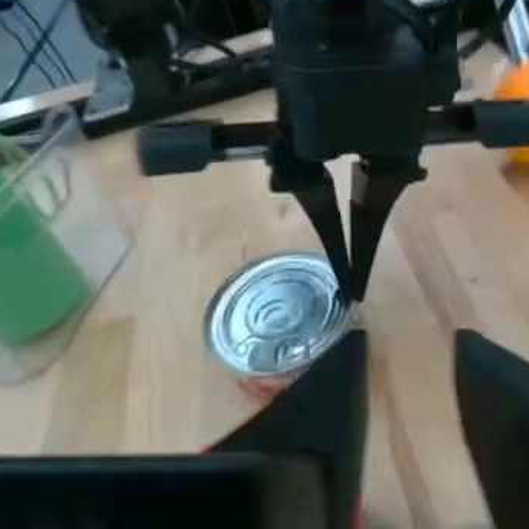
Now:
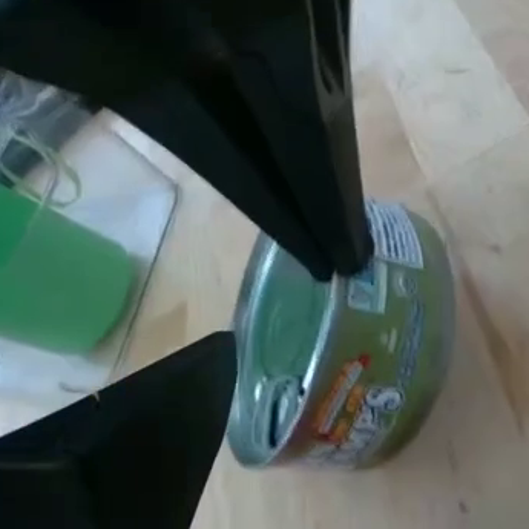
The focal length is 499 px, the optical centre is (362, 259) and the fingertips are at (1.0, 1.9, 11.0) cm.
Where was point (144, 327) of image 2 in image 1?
[88, 330]
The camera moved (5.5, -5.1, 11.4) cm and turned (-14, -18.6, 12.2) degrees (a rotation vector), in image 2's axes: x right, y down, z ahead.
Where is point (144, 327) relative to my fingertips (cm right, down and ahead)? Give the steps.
In image 1: (88, 330)
Lens distortion: small
Without the rotation = (88, 330) rotated by (14, 18.6, -12.2) degrees = (280, 240)
Parallax in x = 280 - 144 = 136 px
Pixels from centre = 280 - 362 = -82 px
Depth = (focal length × move right - pixels from centre × move ahead) / parallax = (499 × 5.5 - (-82) × 11.4) / 136 = (2744.5 - (-934.8)) / 136 = 3679.3 / 136 = 27.1 cm
Right of the camera = (x - centre x) × depth / focal length = (144 - 362) × 27.1 / 499 = -11.8 cm
Down from the camera = (y - centre y) × depth / focal length = (327 - 259) × 27.1 / 499 = 3.7 cm
Offset = (right, down, depth) - fingertips = (-11.8, 3.7, 27.1) - (1.0, 1.9, 11.0) = (-12.8, 1.8, 16.1) cm
Between the fingers? no
